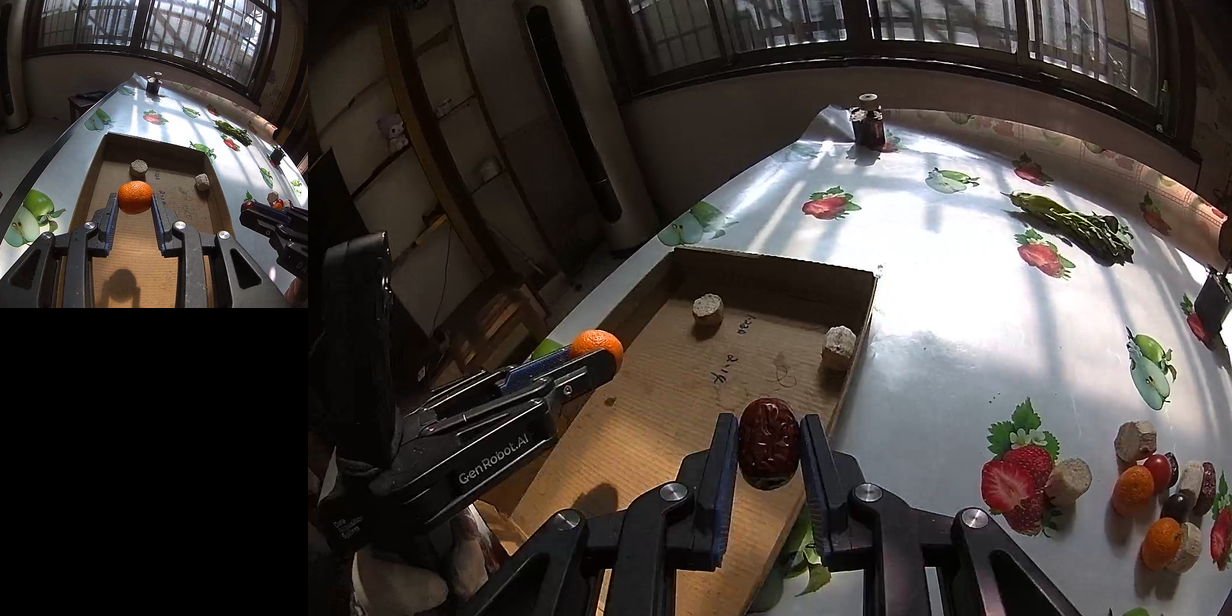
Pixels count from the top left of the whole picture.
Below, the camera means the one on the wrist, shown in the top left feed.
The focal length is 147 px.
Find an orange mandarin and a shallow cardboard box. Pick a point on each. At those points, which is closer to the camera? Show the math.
Orange mandarin: at (135, 197), depth ≈ 11.4 cm
Shallow cardboard box: at (183, 205), depth ≈ 21.5 cm
Compare the depths: 11.4 < 21.5
Closer: orange mandarin
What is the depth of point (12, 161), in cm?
105.7
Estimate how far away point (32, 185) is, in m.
0.167
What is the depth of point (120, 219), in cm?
18.4
